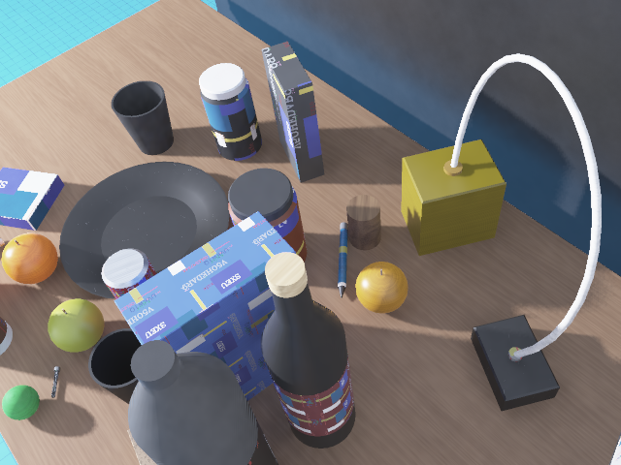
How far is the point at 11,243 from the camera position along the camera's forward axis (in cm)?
82.1

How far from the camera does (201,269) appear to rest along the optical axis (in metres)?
0.58

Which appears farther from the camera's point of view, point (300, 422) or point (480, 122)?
point (480, 122)

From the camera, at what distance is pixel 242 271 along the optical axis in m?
0.57

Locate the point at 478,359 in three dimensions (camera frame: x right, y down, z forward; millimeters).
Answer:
(195, 148, 723)

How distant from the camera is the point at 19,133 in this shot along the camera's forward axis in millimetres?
1047

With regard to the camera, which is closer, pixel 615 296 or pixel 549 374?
pixel 549 374

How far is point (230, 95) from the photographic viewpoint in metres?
0.85

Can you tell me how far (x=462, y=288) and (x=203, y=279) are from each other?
356mm

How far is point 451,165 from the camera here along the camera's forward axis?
2.453 feet

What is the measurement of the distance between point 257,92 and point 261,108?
4.0 cm

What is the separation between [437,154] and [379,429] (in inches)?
13.13

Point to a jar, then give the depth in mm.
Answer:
[230, 111], 869 mm

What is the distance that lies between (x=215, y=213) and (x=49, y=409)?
1.064 feet

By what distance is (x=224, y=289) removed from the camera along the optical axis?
566 mm

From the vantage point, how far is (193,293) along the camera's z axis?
567 mm

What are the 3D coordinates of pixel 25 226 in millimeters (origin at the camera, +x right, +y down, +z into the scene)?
(-414, -9, 909)

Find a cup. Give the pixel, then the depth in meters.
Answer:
[149, 124], 0.921 meters

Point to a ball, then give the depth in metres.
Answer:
(20, 402), 0.712 metres

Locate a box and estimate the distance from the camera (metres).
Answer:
(294, 110), 0.804 metres

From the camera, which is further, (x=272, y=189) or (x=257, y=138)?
(x=257, y=138)
